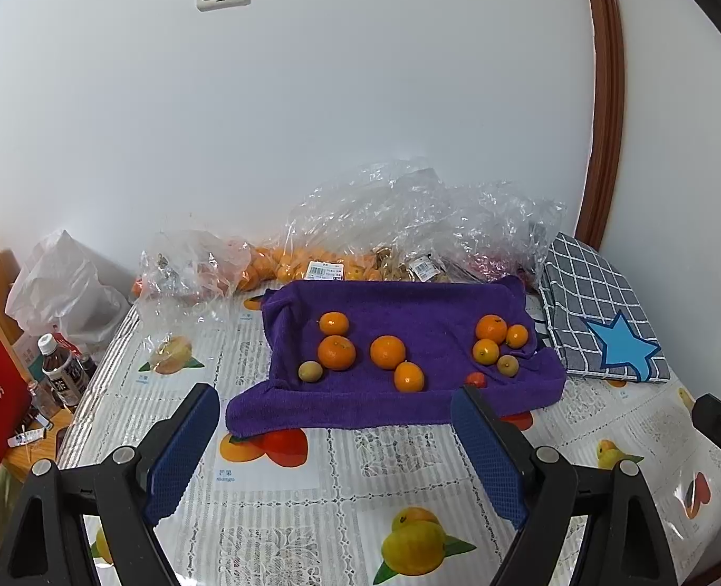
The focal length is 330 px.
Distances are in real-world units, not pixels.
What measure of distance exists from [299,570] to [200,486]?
116mm

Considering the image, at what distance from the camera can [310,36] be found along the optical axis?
411 millimetres

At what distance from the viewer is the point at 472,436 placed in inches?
3.70

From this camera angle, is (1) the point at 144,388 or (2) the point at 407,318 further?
(2) the point at 407,318

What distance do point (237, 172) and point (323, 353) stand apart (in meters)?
0.363

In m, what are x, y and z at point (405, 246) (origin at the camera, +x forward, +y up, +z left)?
(0.533, 0.078, -0.075)

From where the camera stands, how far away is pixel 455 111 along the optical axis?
0.516 m

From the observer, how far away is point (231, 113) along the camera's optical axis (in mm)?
456

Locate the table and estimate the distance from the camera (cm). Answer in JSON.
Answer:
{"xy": [288, 540], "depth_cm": 19.6}

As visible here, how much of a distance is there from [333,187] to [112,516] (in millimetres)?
520

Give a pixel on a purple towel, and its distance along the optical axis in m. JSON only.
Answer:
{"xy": [410, 303], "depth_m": 0.472}

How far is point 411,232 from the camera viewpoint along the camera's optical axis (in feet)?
1.760

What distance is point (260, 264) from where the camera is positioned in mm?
517

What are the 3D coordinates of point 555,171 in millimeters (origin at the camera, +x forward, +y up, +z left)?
(604, 275, -446)

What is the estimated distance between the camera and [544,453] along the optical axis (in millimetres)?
71

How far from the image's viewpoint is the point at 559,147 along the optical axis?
1.888ft

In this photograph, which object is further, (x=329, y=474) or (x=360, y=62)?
(x=360, y=62)

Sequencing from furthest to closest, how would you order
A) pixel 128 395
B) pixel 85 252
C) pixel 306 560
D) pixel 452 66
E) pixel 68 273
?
pixel 85 252
pixel 452 66
pixel 68 273
pixel 128 395
pixel 306 560

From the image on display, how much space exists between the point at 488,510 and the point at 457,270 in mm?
367
